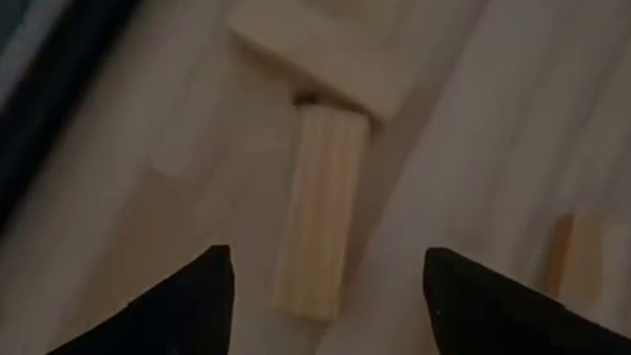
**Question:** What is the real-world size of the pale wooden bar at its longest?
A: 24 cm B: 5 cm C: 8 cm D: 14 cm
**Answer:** C

